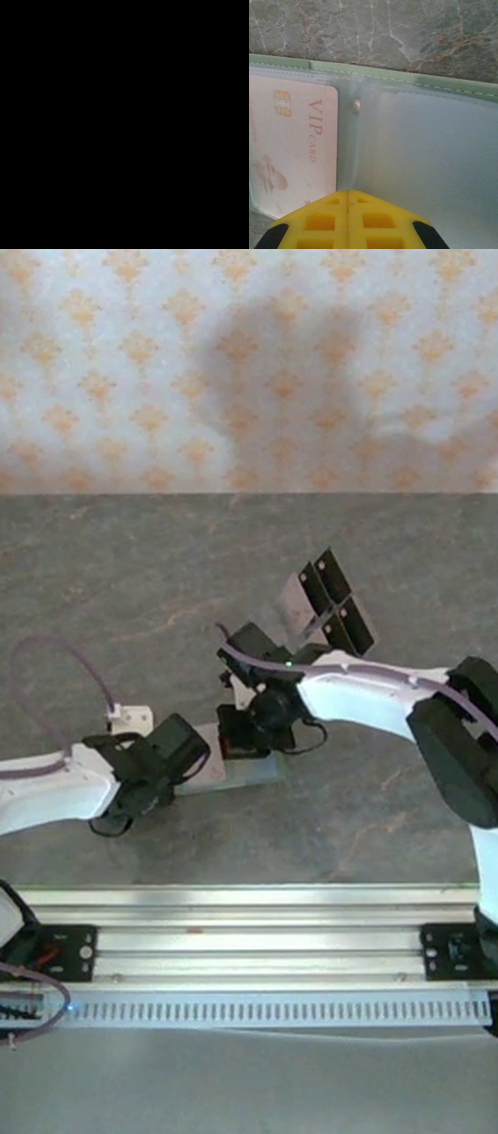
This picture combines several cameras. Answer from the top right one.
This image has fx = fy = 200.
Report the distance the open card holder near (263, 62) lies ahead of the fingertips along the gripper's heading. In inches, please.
About 1.4 inches along the axis.
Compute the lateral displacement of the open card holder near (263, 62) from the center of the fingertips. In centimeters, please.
4.2 centimeters left or so.
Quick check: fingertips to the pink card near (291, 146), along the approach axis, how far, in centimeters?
Around 2.5 centimeters forward.
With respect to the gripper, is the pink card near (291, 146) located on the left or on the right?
Hmm, left.
